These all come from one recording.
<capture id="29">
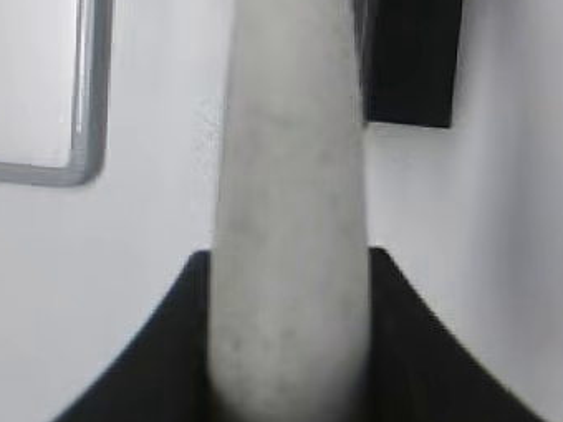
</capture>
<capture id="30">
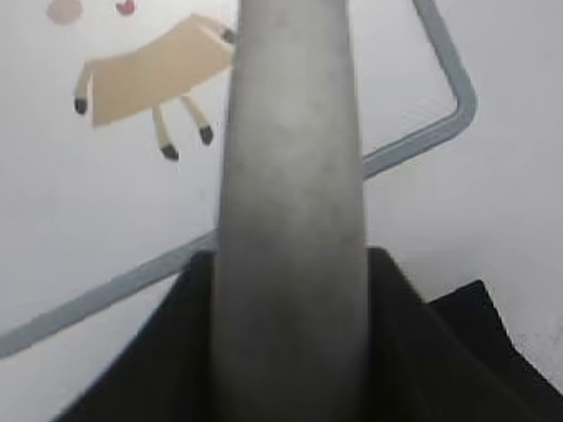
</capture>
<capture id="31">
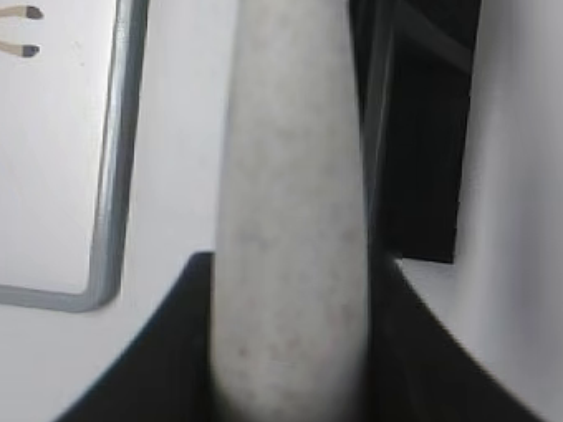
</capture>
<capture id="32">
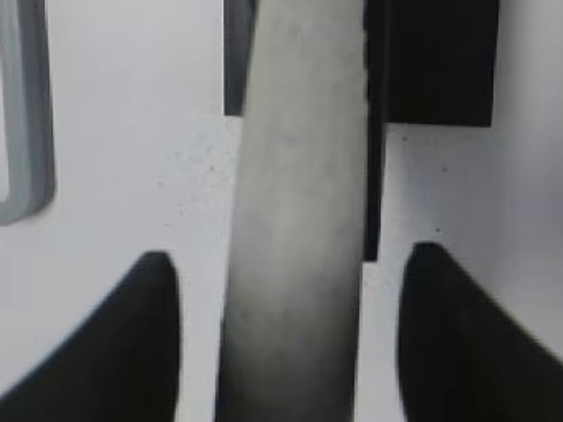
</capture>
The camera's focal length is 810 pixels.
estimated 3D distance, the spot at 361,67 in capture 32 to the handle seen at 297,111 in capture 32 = 10 mm.
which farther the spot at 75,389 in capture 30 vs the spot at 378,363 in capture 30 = The spot at 75,389 in capture 30.
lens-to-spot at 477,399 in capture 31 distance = 81 mm.
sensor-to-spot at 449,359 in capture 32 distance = 93 mm.
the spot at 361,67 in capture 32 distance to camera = 102 mm.
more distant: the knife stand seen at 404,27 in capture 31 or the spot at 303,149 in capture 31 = The knife stand seen at 404,27 in capture 31.
